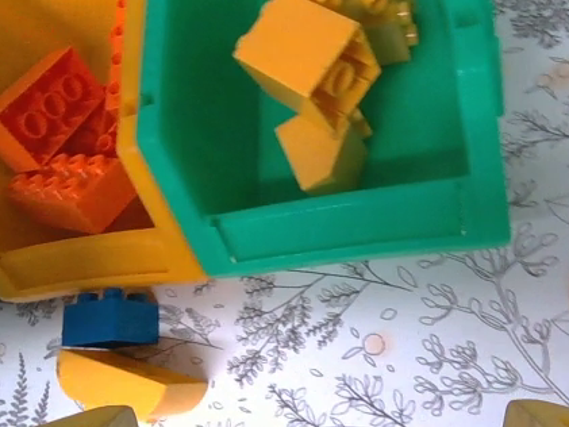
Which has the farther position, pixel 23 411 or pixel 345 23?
pixel 23 411

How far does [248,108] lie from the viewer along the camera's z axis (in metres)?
0.26

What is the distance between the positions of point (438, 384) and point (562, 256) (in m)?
0.07

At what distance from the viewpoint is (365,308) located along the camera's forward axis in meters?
0.22

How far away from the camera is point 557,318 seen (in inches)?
7.37

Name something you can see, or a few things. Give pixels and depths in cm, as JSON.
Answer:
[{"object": "orange bin", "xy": [54, 266], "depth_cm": 24.8}, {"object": "blue brick", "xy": [111, 320], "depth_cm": 23.8}, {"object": "green bin", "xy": [338, 234], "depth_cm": 19.3}]

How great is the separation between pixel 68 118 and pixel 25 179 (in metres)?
0.04

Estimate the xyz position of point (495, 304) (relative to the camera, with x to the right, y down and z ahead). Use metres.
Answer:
(0.081, 0.035, 0.198)

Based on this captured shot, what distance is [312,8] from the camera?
190 mm

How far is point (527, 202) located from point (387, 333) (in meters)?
0.08

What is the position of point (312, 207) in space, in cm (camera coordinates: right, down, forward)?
(1.1, -0.2, 19.2)

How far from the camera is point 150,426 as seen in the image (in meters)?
0.25

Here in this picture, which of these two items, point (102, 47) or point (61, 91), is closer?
point (61, 91)

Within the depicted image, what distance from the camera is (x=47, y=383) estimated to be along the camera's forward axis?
11.22 inches

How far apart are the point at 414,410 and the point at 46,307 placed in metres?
0.21

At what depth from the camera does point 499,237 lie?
17.5 cm

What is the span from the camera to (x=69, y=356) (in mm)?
242

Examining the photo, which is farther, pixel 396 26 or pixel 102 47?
pixel 102 47
